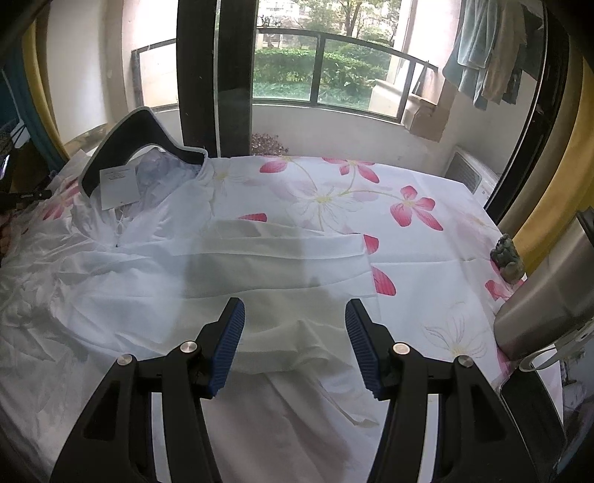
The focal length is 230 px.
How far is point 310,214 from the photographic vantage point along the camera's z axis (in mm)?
270

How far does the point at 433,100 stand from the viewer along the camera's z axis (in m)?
1.293

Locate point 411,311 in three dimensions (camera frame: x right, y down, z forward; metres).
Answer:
(0.107, 0.060, 0.187)

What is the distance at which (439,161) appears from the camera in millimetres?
1638

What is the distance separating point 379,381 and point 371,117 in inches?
72.70

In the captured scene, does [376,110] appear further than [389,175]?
Yes

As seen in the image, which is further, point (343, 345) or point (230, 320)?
point (343, 345)

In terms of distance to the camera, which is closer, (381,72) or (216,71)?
(216,71)

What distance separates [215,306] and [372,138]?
1.825m

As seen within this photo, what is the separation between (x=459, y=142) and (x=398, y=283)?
203.2 centimetres

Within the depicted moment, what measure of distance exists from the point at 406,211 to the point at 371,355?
0.263 metres

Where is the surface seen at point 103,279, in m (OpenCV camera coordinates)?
(-0.202, 0.036, 0.176)

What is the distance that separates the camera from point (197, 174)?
29.3 centimetres

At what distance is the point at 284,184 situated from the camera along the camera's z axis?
0.313m

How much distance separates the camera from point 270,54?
1.239 m

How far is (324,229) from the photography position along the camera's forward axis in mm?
256

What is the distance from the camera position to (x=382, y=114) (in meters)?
1.568

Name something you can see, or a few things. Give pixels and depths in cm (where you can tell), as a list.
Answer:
- small figurine [506, 256]
- metal flask [545, 304]
- balcony window [319, 74]
- floral sheet [426, 253]: 23.8 cm
- dark-lined stand-up collar [126, 138]: 26.7 cm
- large white jacket [156, 268]: 19.6 cm
